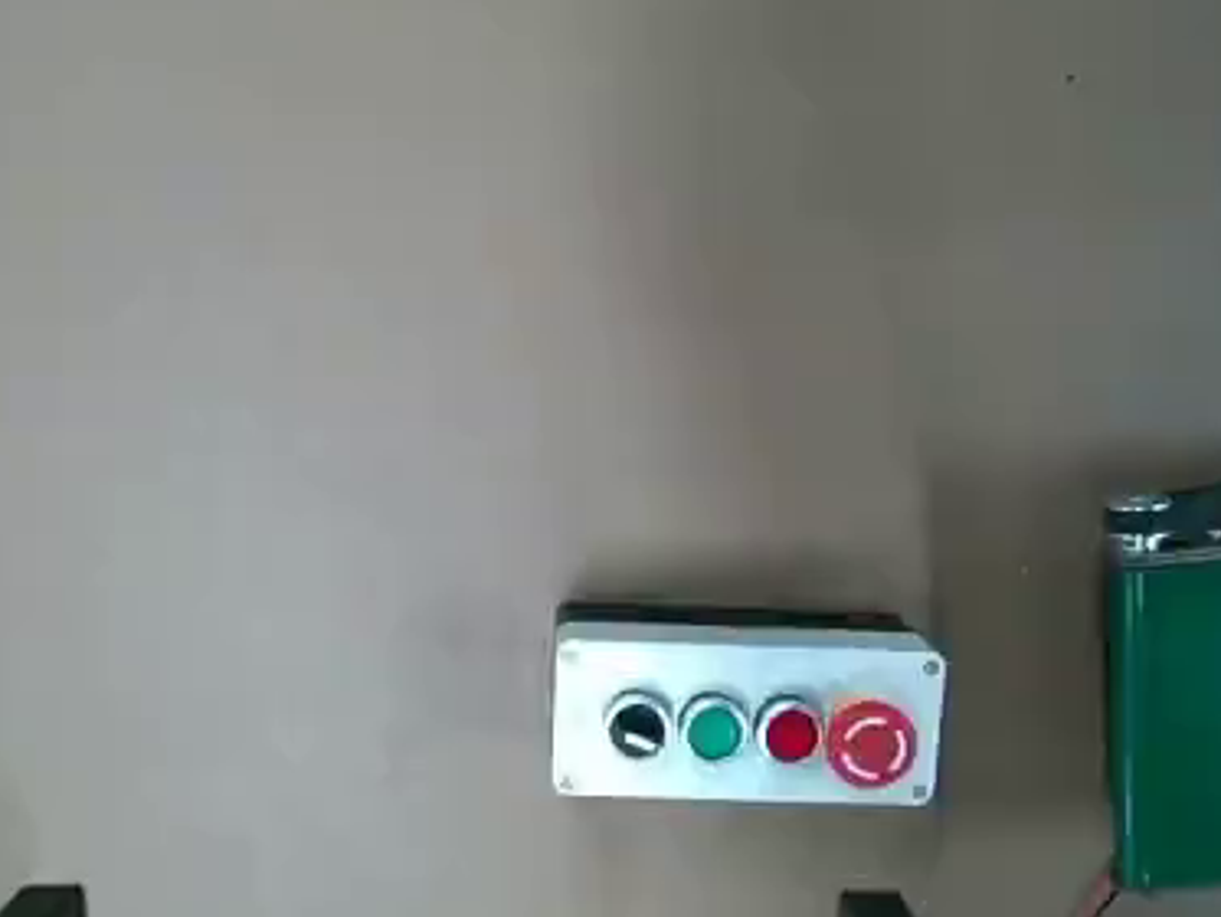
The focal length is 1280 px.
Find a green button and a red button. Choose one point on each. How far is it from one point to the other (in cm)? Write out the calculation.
Green button: at (711, 718), depth ≈ 54.8 cm
Red button: at (872, 741), depth ≈ 53.8 cm
Gap in the image plane ≈ 6.7 cm
Depth gap = 54.8 − 53.8 = 1.0 cm
Total distance = √(gap in the image plane² + depth gap²) = √(6.7² + 1.0²) = 6.8 cm
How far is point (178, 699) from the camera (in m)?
0.622
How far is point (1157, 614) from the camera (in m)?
0.556
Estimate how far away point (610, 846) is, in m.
0.637
